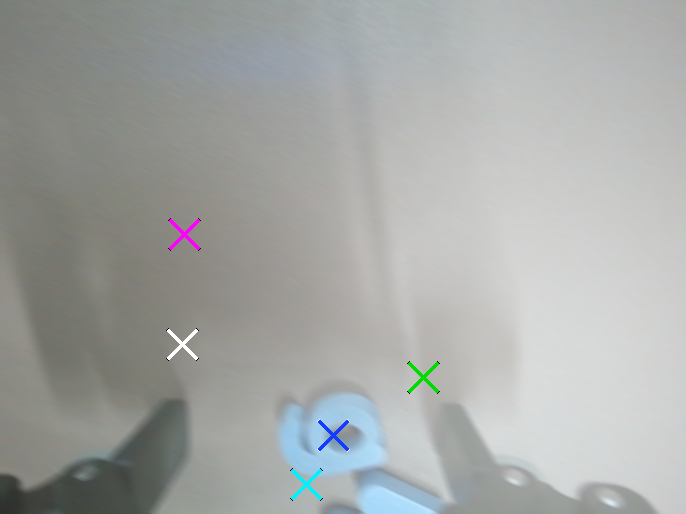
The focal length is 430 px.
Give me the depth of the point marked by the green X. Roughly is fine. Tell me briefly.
14cm, roughly.

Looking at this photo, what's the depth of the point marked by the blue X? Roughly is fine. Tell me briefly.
Around 14cm.

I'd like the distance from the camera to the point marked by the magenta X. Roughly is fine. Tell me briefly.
Somewhere near 13cm.

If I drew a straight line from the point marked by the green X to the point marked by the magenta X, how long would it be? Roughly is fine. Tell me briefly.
Looks like 9cm.

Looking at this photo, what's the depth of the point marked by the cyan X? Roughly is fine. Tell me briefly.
Around 15cm.

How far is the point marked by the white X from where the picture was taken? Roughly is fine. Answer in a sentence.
The camera is 14cm from the point marked by the white X.

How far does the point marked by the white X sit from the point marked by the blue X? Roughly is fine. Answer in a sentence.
My estimate is 6cm.

